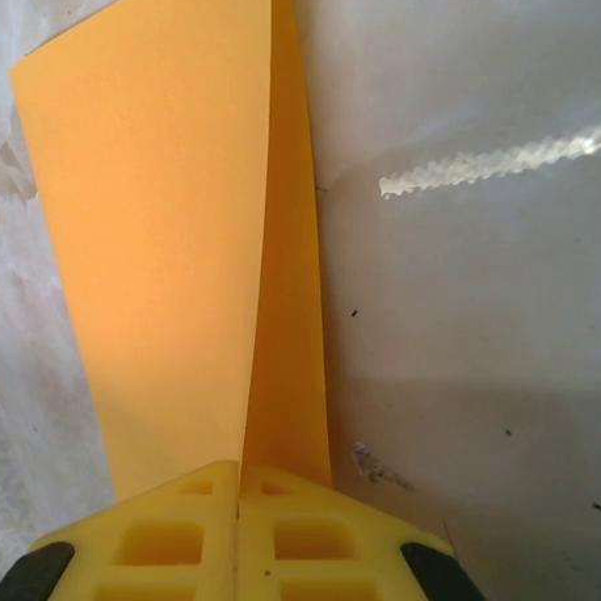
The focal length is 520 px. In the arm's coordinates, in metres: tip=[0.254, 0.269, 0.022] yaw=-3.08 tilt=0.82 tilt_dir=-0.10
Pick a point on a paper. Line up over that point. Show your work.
Paper: pixel (168, 147)
Going straight down, the gripper lands at: (291, 453)
Offset right in the picture ≈ -0.029 m
Offset up in the picture ≈ 0.058 m
Picture right, in the arm's axes = (cos(yaw), sin(yaw)) = (cos(-3.08), sin(-3.08)) = (-0.998, -0.062)
Picture up, in the arm's axes = (-sin(yaw), cos(yaw)) = (0.062, -0.998)
Move = offset right * picture right + offset up * picture up = -0.029 * (-0.998, -0.062) + 0.058 * (0.062, -0.998) = (0.033, -0.056) m
New position = tip + move = (0.254, 0.269) + (0.033, -0.056) = (0.287, 0.213) m
Distance to move = sqrt(0.033^2 + (-0.056)^2) = 0.065 m
Already lined up (within 0.02 m)? 0.065 >= 0.02, so no
